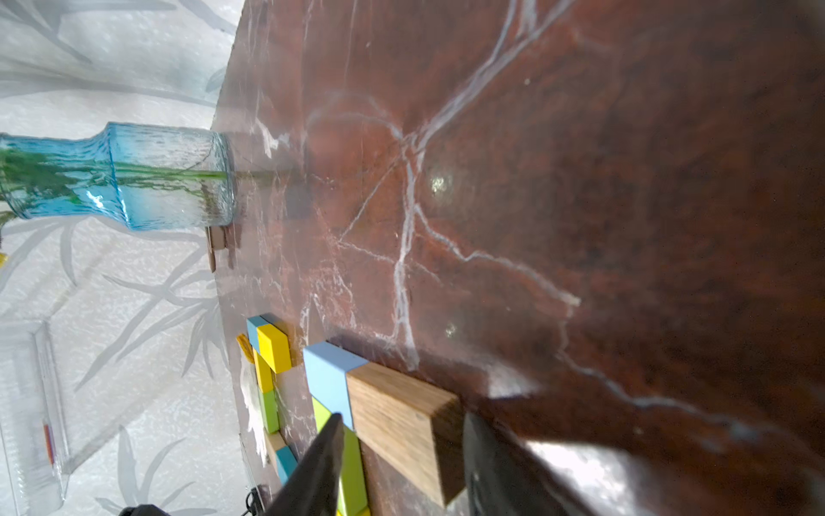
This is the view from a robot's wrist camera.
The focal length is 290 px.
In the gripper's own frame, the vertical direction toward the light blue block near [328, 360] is down.
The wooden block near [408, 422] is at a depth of 10.2 cm.
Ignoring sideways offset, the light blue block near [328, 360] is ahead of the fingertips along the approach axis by 5.4 cm.
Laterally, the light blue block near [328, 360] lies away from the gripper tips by 4.2 cm left.
